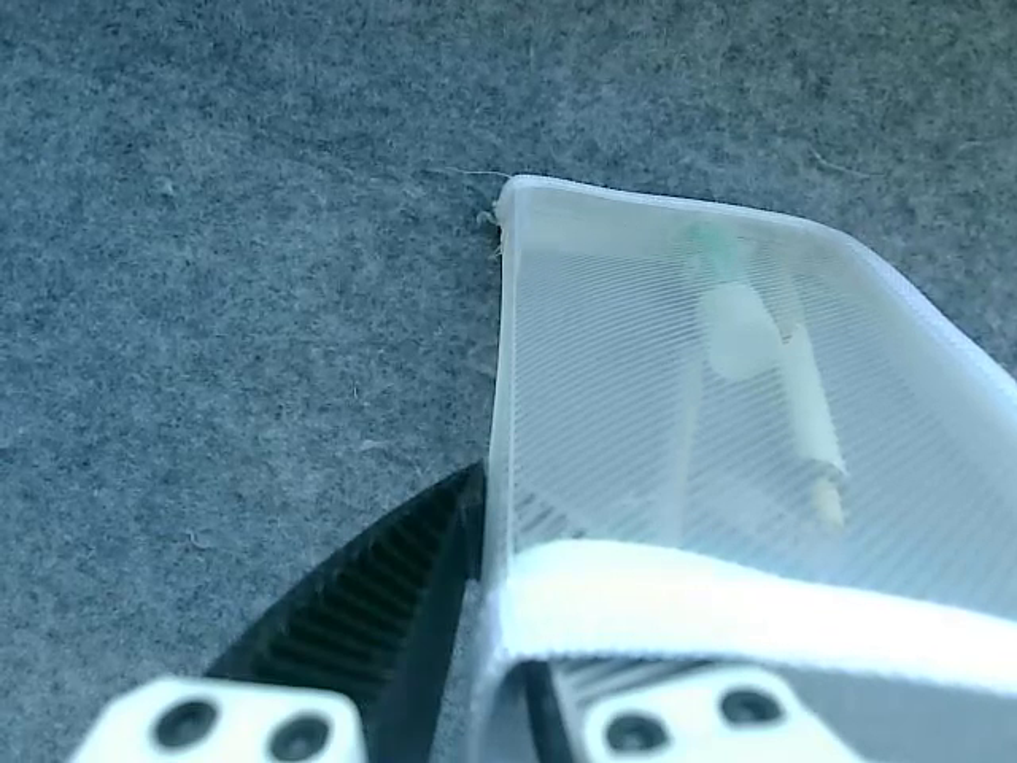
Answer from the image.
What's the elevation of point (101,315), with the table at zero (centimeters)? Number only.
0.0
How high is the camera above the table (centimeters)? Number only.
27.6
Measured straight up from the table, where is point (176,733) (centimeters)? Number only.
20.8
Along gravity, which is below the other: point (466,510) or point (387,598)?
point (466,510)
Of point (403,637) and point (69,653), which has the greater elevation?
point (403,637)
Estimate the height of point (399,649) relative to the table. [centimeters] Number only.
18.7
